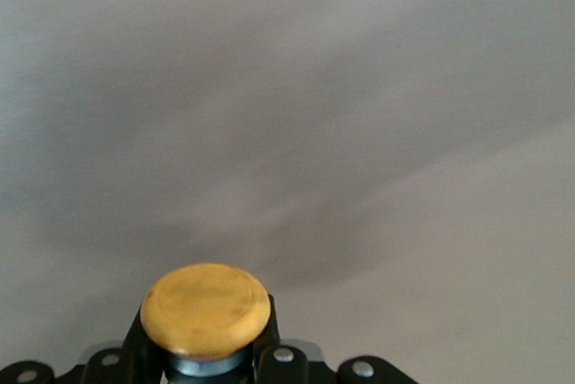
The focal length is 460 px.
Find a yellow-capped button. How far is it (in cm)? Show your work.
Position in the image: (205, 310)
Edge pixels: (141, 311), (269, 311)
Size in pixels = 269 - 141 = 128 px
Real size: about 3.8 cm
Distance from the camera = focal length * real size / size in pixels = 460 * 3.8 / 128 = 13.7 cm
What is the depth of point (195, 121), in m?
0.188
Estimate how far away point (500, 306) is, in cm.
23.7
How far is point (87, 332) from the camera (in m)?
0.238
